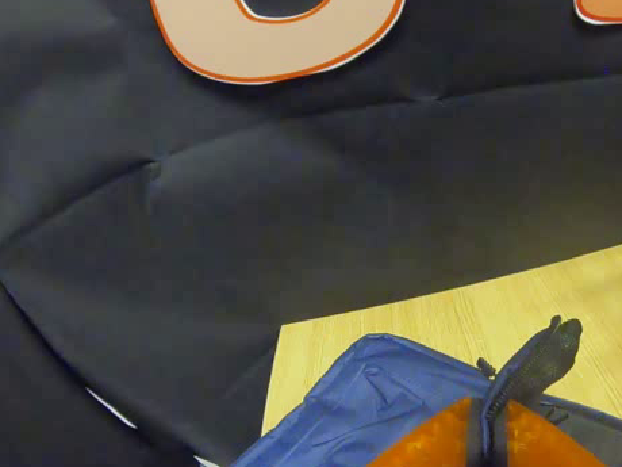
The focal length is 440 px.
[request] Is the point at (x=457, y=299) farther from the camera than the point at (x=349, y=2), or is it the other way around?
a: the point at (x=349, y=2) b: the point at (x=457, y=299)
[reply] b
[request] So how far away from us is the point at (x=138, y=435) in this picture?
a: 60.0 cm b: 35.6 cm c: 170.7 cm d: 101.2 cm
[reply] a
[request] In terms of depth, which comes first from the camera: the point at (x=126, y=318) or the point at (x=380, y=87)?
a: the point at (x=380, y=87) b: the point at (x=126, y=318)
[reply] a
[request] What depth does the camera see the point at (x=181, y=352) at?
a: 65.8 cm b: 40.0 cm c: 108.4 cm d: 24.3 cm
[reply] a
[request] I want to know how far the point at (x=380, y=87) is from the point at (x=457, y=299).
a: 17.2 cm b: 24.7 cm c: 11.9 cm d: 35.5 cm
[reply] d
